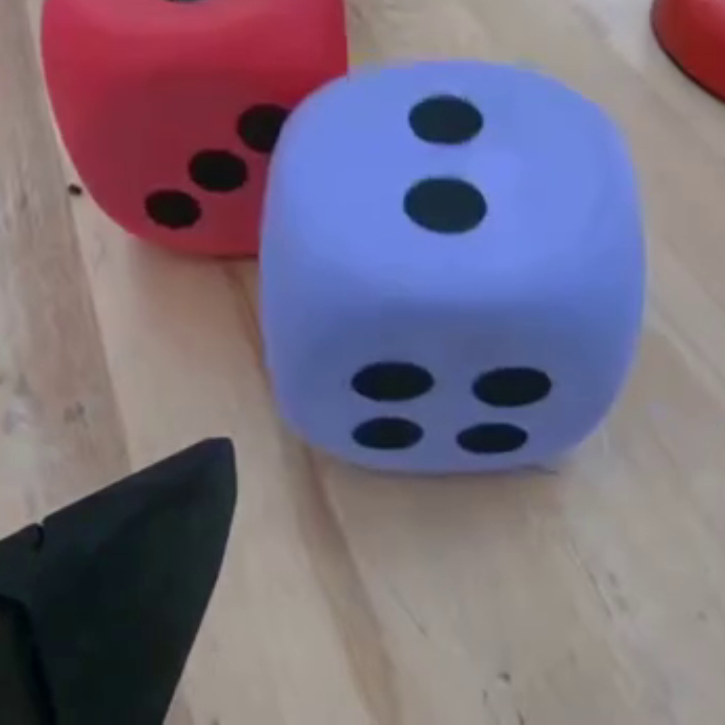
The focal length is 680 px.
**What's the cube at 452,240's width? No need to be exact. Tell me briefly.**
Maybe 8 cm.

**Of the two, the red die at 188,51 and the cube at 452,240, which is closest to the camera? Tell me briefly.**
The cube is nearer.

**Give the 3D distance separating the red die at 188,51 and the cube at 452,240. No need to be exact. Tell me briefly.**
9 cm or so.

